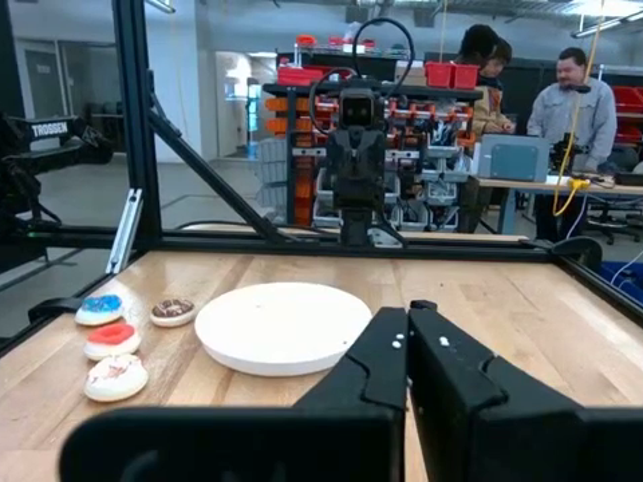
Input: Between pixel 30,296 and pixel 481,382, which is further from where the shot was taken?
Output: pixel 30,296
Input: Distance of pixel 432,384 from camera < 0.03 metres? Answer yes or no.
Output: no
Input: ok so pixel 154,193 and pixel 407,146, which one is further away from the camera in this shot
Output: pixel 407,146
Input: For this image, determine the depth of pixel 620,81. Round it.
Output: roughly 4.20 metres
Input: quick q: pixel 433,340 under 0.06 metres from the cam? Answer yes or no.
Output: no
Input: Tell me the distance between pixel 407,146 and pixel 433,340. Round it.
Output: roughly 2.21 metres
